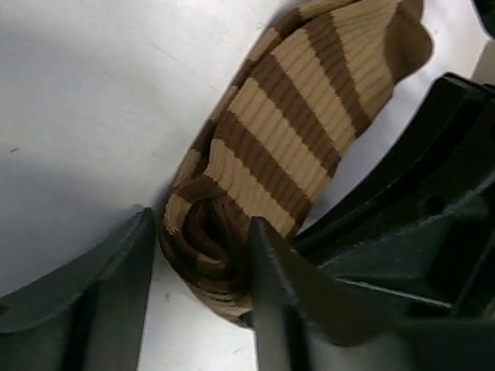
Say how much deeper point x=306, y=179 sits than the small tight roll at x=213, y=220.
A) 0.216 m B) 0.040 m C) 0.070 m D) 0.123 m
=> B
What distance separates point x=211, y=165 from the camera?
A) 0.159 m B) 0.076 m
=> A
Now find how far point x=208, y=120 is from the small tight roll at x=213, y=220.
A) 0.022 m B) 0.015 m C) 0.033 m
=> C
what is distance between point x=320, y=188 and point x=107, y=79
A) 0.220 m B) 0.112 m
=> B
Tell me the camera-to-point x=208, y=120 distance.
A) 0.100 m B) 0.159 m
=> B
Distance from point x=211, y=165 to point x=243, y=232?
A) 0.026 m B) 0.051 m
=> A
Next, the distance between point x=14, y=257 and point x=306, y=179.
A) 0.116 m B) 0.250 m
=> A
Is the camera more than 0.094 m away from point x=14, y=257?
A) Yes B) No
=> A
